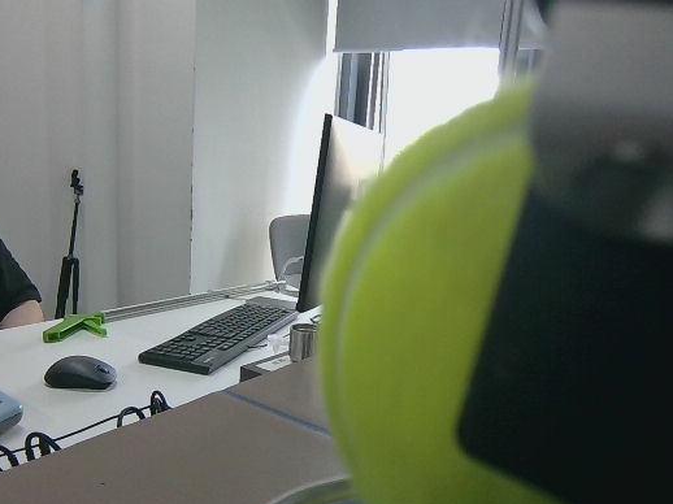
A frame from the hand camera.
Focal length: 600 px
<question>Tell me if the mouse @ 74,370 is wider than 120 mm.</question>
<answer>nope</answer>
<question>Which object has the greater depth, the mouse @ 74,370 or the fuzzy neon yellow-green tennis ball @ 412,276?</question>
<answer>the mouse</answer>
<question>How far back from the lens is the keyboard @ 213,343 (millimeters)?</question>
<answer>about 1164 mm</answer>
